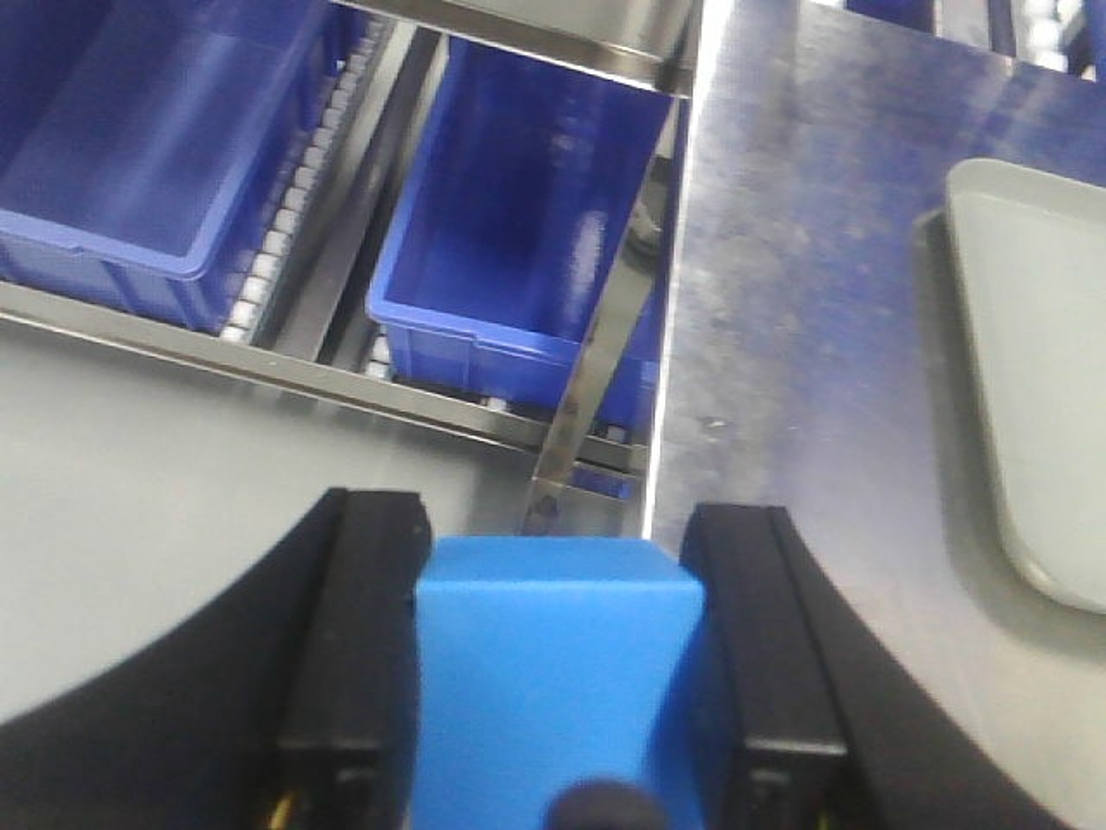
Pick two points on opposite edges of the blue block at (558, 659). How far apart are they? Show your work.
Actual size ≈ 3.0 cm
Edge pixels: (555, 794), (561, 538)
Size in pixels = sqrt((561 - 555)^2 + (794 - 538)^2) = 256 px
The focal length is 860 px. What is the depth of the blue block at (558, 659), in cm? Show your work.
Distance = focal length * actual size / size in pixels = 860 * 3.0 / 256 = 10.1 cm
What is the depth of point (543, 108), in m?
1.120
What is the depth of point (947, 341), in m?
0.380
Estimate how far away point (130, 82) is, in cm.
103.4
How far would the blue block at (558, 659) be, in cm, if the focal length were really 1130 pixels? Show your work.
Distance = focal length * actual size / size in pixels = 1130 * 3.0 / 256 = 13.2 cm
